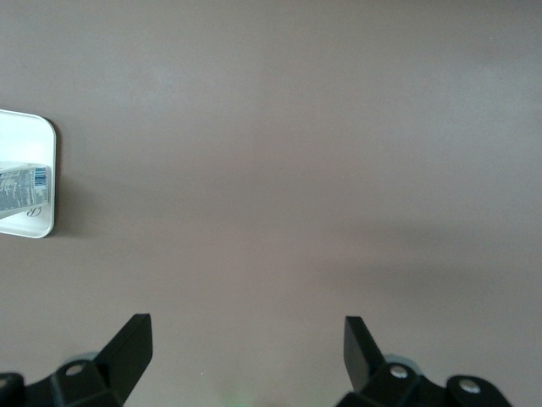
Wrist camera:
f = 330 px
### Is the spot at (323,387) at less than 1600 mm from the camera?
yep

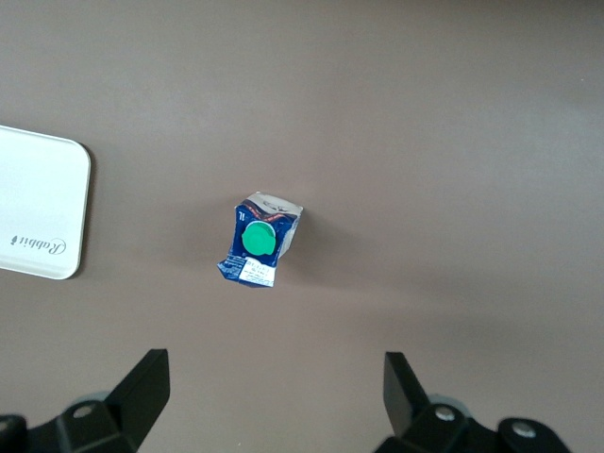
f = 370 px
### Is the spot at (465,150) at less than 380 mm from the camera?
nope

